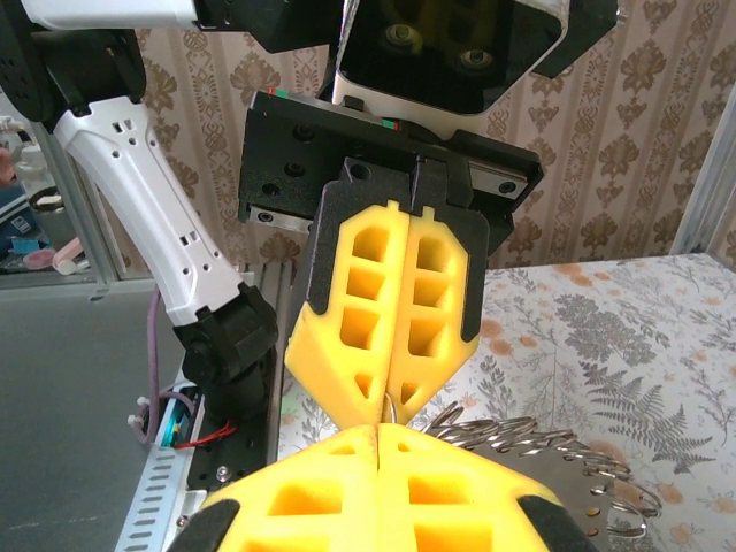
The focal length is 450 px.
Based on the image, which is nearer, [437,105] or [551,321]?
[437,105]

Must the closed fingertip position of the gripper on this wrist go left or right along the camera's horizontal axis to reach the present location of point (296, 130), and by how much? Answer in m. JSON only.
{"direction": "left", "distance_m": 0.024}

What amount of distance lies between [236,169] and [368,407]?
63.1 cm

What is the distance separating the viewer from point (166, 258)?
38.3 centimetres

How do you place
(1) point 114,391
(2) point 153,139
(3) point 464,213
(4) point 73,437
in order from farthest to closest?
(1) point 114,391 → (4) point 73,437 → (2) point 153,139 → (3) point 464,213

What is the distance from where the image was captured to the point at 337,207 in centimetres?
12.4

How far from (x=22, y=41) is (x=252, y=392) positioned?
1.126ft

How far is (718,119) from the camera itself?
0.716m

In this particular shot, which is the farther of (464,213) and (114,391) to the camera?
(114,391)

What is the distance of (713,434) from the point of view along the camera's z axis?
1.500 ft

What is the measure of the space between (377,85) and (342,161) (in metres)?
0.025

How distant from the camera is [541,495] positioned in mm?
64

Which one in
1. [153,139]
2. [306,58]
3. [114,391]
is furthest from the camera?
[306,58]

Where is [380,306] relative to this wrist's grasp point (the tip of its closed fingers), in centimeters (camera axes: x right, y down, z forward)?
(0.1, -2.7, 2.8)

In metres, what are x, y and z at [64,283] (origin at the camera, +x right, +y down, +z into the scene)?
(-0.501, 0.013, 0.727)

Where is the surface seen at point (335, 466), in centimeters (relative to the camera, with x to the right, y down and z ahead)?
(-0.6, 3.1, 7.3)

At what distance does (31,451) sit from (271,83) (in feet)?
1.711

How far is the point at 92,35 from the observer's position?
33.5 cm

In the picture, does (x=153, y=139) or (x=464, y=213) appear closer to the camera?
(x=464, y=213)

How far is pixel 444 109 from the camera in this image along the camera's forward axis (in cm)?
14.3

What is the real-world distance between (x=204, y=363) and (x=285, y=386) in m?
0.138

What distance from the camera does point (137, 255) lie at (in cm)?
73.8

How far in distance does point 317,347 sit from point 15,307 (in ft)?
2.529

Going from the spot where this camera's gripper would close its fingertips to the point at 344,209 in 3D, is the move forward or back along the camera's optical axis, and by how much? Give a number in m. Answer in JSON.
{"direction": "forward", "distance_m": 0.032}

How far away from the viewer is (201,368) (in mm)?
415

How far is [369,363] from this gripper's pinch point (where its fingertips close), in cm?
2.7

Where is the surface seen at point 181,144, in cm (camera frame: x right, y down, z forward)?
(-27.7, -19.1, 65.0)
